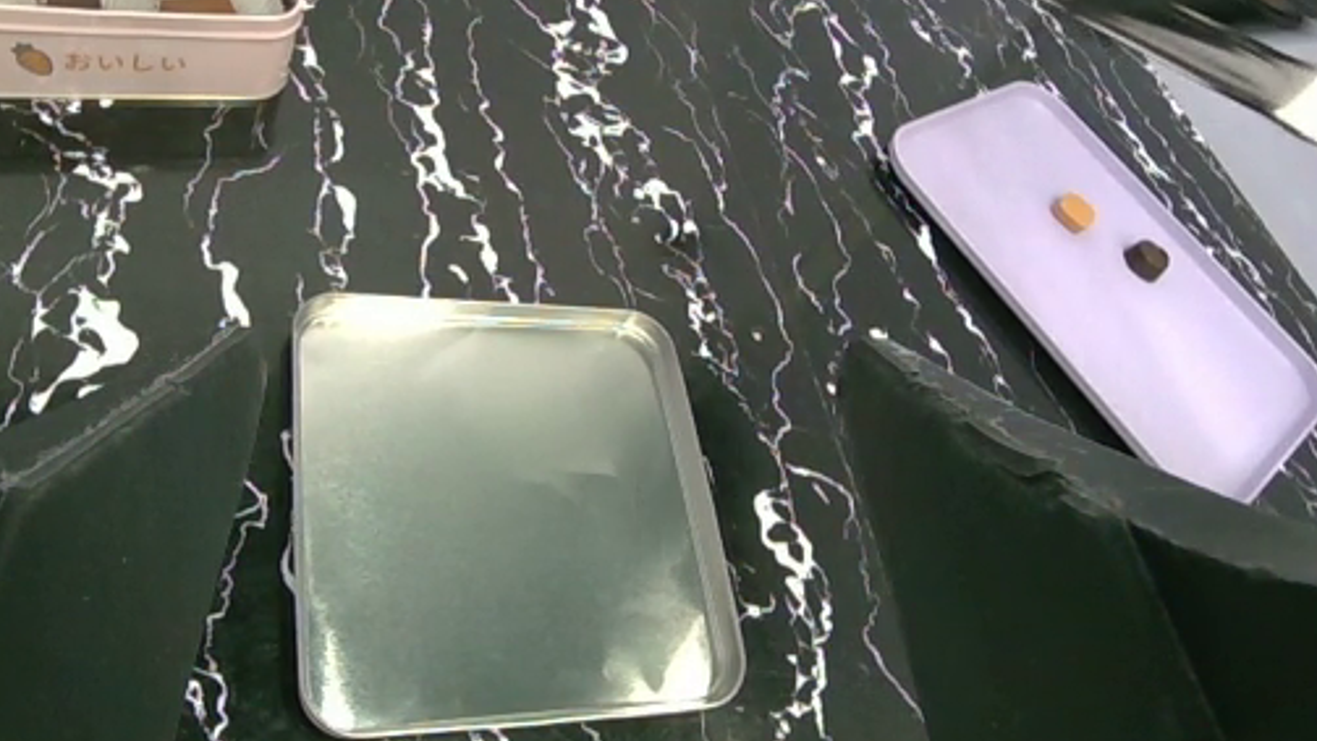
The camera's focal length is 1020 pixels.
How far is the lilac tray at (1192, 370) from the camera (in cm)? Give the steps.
True size: about 31.0 cm
Edges: (941, 112), (1281, 464)
Apparent size = sqrt((1281 - 941)^2 + (464 - 112)^2) = 489 px
Distance from the camera = focal length * true size / apparent size = 1020 * 31.0 / 489 = 64.7 cm
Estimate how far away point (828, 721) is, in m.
0.435
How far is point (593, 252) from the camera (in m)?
0.543
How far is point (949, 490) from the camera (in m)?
0.111
